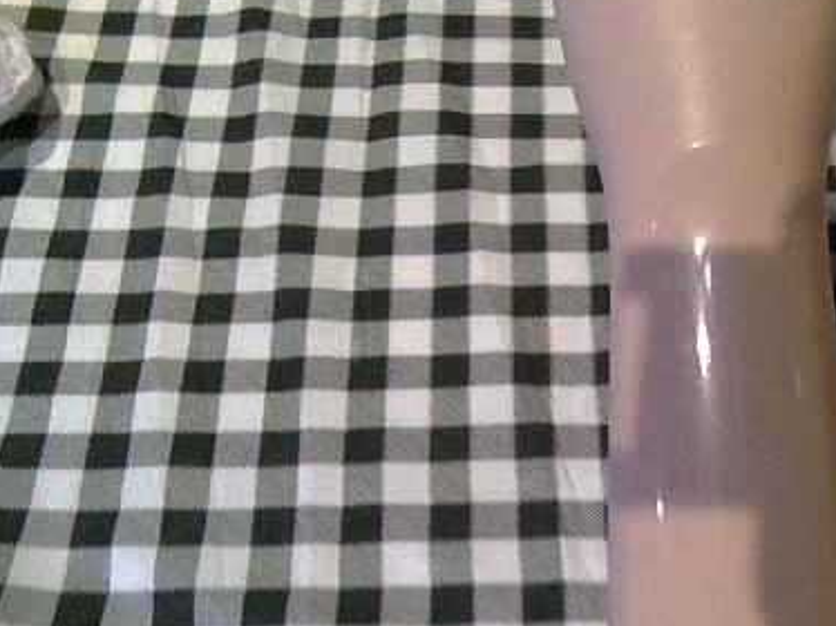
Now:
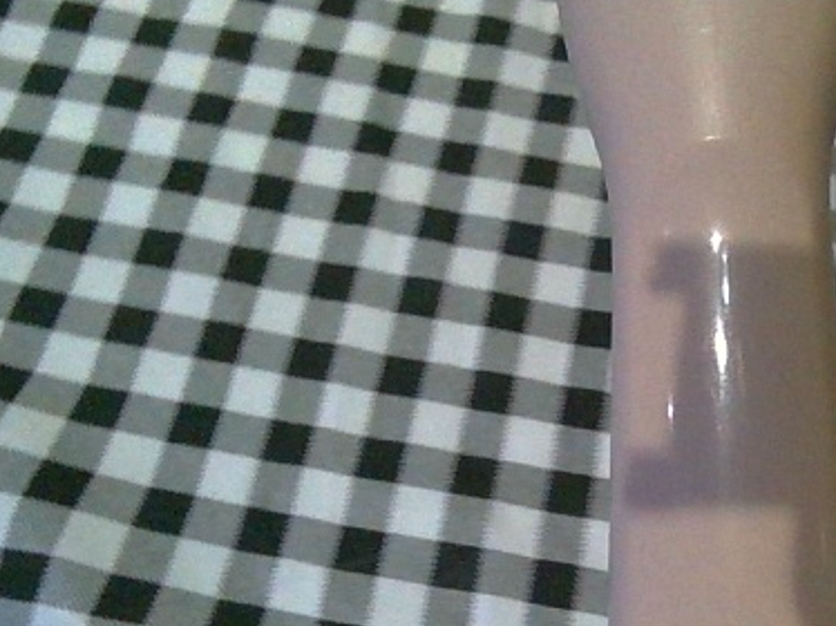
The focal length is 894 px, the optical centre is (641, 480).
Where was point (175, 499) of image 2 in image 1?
[36, 438]
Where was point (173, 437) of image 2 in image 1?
[26, 387]
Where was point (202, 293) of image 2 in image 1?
[37, 267]
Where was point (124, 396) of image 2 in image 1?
out of view
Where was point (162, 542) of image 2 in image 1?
[28, 474]
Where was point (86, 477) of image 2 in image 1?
out of view
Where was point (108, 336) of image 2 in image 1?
out of view
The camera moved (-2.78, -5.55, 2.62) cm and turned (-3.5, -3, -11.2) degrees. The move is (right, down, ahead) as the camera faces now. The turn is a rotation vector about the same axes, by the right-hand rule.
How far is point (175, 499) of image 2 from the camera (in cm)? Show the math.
Match in image 1: (36, 438)
Lens distortion: small
Without the rotation = (36, 438) rotated by (3.5, 3, 11.2) degrees = (121, 276)
Shift in y = 276 - 499 = -223 px
Pixels from centre = 276 - 480 = -204 px
Depth = (focal length · move down - pixels from centre · move ahead) / shift = (894 · (-5.55) - (-204) · 2.62) / (-223) = (-4961.7 - (-534.48)) / (-223) = -4427.22 / (-223) = 19.9 cm
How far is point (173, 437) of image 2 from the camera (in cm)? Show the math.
Match in image 1: (26, 387)
Lens distortion: small
Without the rotation = (26, 387) rotated by (3.5, 3, 11.2) degrees = (119, 225)
Shift in y = 225 - 437 = -212 px
Pixels from centre = 225 - 480 = -255 px
Depth = (focal length · move down - pixels from centre · move ahead) / shift = (894 · (-5.55) - (-255) · 2.62) / (-212) = (-4961.7 - (-668.1)) / (-212) = -4293.6 / (-212) = 20.3 cm
